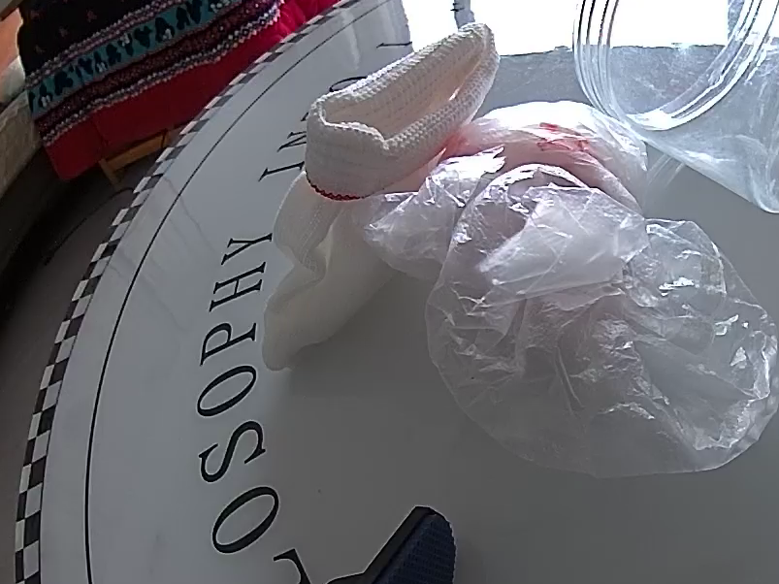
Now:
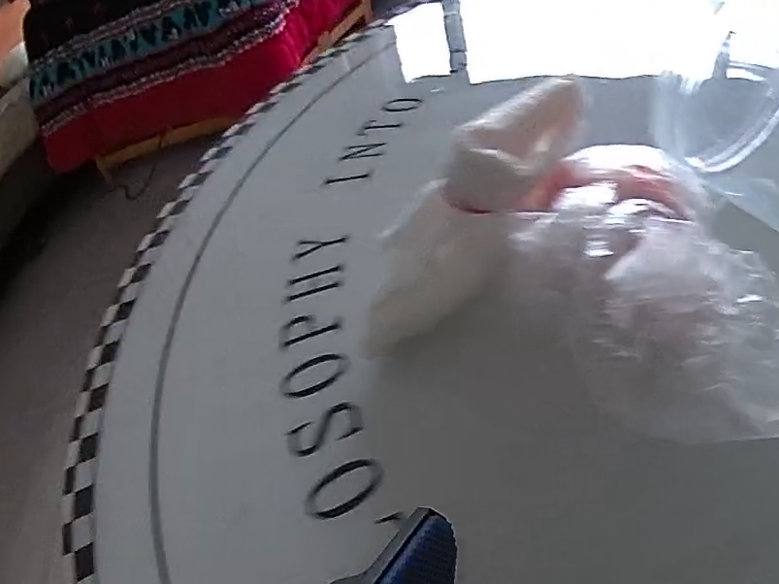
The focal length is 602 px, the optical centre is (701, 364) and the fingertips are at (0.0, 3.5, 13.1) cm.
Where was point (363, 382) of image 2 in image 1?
[268, 398]
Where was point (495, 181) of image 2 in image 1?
[355, 160]
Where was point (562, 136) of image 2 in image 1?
[461, 98]
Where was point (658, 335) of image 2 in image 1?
[546, 340]
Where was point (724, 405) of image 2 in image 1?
[642, 427]
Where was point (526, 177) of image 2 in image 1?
[396, 151]
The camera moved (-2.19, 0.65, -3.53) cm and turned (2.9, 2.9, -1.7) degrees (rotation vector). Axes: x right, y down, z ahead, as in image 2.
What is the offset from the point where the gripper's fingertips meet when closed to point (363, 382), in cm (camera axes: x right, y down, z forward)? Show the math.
Same point in image 1: (268, 398)
Lens distortion: too large to triangulate
Depth: about 16.0 cm
Right of the camera: about -10.1 cm
Down from the camera: about 0.5 cm
From the fingertips = (right, down, depth) - fingertips = (-10.1, 0.5, 16.0) - (0.0, 3.5, 13.1) = (-10.1, -3.0, 2.9) cm
Between the fingers? no
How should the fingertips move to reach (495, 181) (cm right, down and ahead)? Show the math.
Same point in image 1: (355, 160)
Lens distortion: too large to triangulate
Depth: about 14.2 cm
Right of the camera: about -5.3 cm
Down from the camera: about -4.7 cm
From the fingertips = (right, down, depth) - fingertips = (-5.3, -4.7, 14.2) - (0.0, 3.5, 13.1) = (-5.3, -8.2, 1.1) cm
Between the fingers? no
